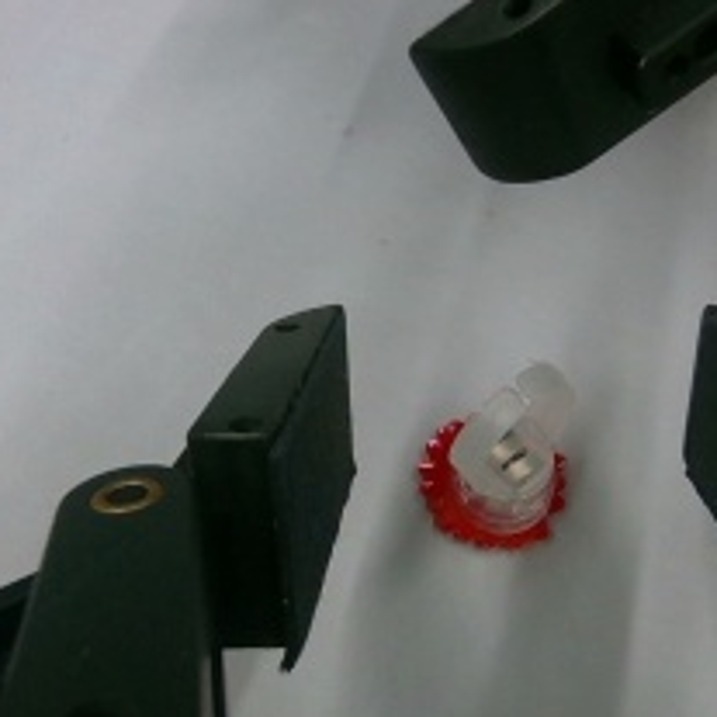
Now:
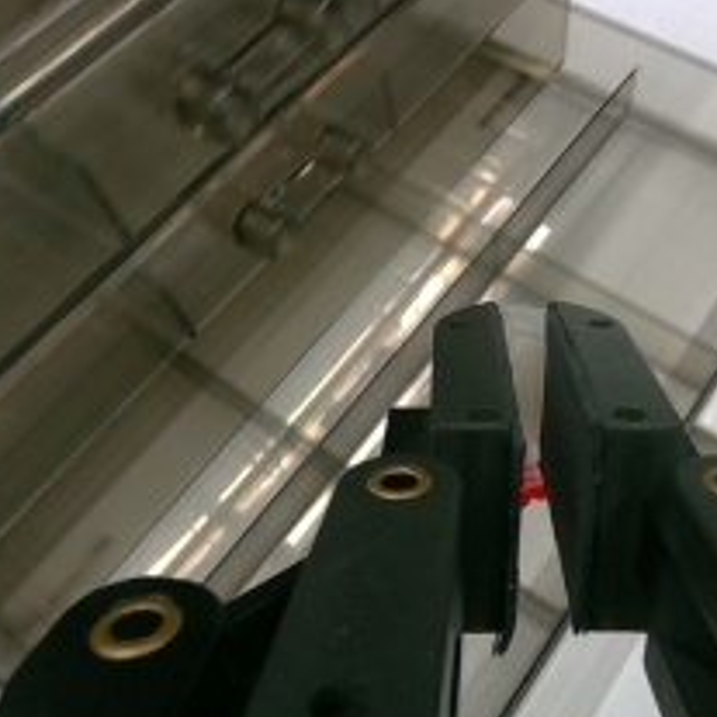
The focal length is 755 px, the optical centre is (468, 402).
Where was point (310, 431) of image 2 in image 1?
out of view
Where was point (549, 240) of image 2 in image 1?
out of view
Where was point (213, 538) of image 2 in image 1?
out of view
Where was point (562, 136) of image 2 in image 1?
out of view
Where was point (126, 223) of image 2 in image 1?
out of view
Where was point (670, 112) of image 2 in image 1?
out of view
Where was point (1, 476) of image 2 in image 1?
out of view
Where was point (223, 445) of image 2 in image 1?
out of view
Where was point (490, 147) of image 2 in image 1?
out of view
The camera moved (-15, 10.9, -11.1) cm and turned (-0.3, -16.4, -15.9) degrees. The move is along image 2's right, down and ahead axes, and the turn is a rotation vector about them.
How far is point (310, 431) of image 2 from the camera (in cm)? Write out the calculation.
Same point in image 1: out of view, so can't triangulate
Depth by eye ≈ 19.4 cm
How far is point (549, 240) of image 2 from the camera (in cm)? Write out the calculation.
Same point in image 1: out of view, so can't triangulate
Depth by eye ≈ 21.7 cm
